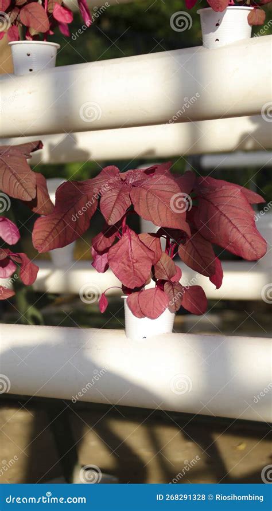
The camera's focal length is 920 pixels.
Estimate the camera's range to the red spinach plant located at (179, 228). (in cm)
Answer:
Approximately 117.0 cm
Which object lies further away from the lens, the red leaf located at (230, 222) or the white plastic cup with hole located at (224, 26)?
Answer:
The white plastic cup with hole
Work out how long the red spinach plant located at (179, 228) is. (in cm)
Answer:
Approximately 30.7 cm
How far is the white plastic cup with hole located at (224, 26) from the red leaf located at (230, 222)? (in cm)
Answer:
Approximately 34.9 cm
